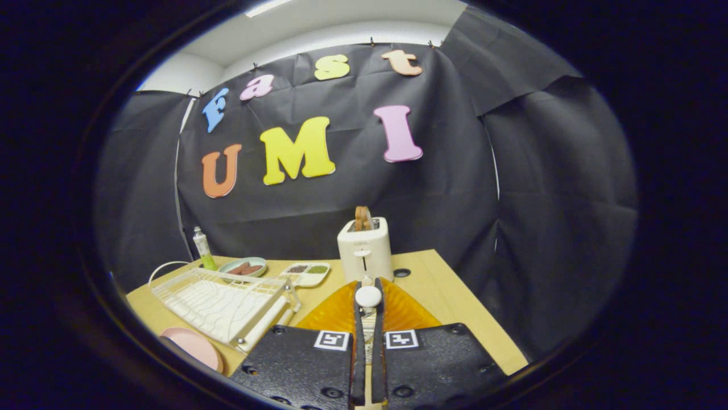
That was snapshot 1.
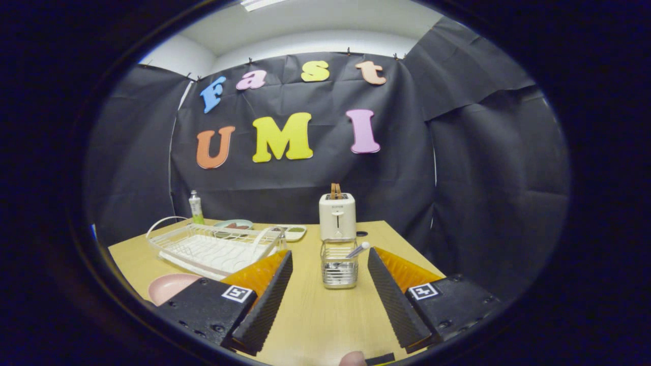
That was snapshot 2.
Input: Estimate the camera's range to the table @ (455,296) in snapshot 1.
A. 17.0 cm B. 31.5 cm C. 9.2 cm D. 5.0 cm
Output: B. 31.5 cm
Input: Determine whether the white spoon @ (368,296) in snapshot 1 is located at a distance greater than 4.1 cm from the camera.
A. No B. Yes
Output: B. Yes
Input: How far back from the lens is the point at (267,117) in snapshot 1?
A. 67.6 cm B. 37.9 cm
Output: A. 67.6 cm
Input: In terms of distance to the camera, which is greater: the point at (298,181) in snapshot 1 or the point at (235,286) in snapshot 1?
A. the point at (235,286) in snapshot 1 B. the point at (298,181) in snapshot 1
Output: B. the point at (298,181) in snapshot 1
